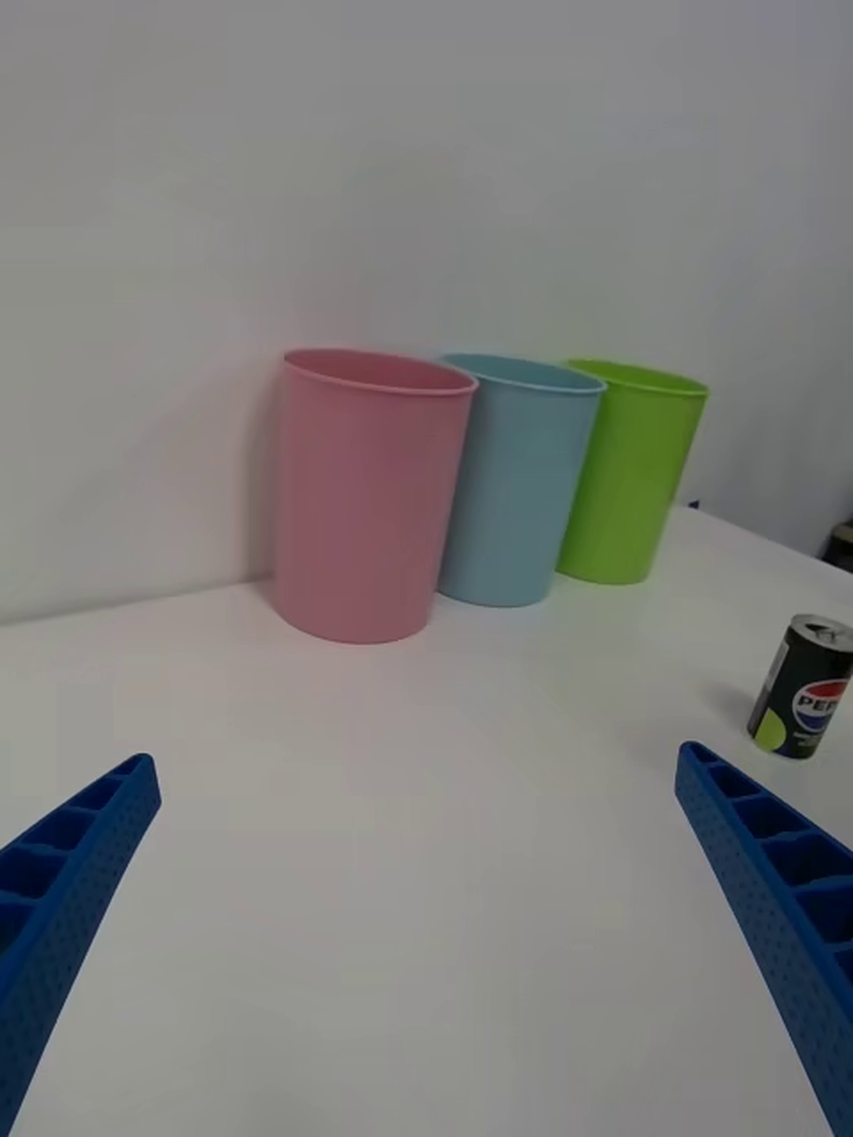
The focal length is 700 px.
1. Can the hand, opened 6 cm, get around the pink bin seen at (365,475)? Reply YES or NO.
NO
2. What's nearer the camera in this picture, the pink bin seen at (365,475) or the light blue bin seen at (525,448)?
pink bin
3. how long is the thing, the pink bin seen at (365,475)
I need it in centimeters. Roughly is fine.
25
